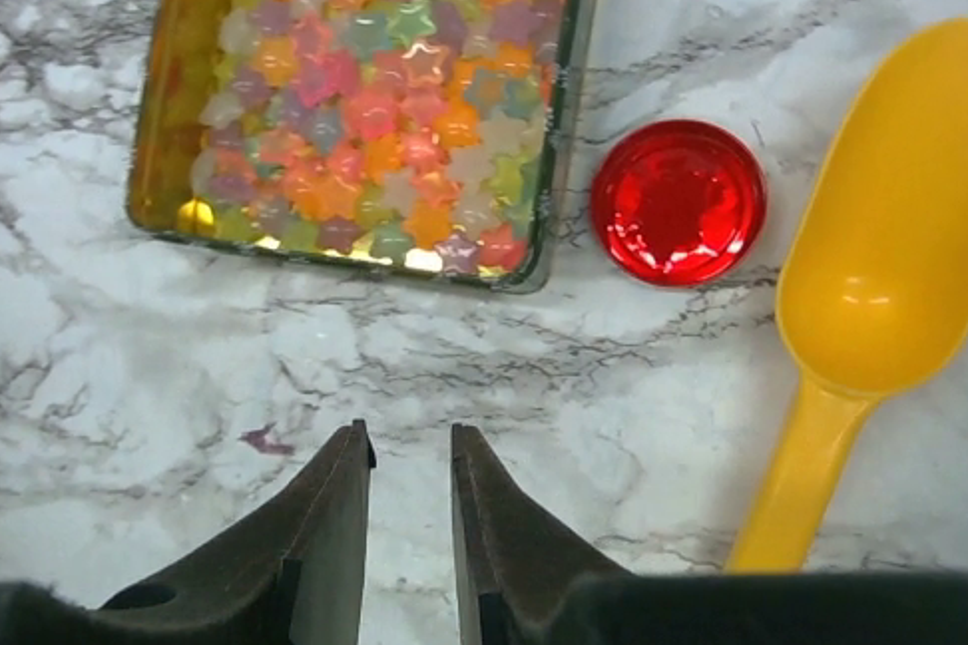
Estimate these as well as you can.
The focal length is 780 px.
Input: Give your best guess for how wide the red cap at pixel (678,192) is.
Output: 6.4 cm
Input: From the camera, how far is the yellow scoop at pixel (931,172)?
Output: 24.0 cm
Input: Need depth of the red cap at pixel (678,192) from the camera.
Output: 30.5 cm
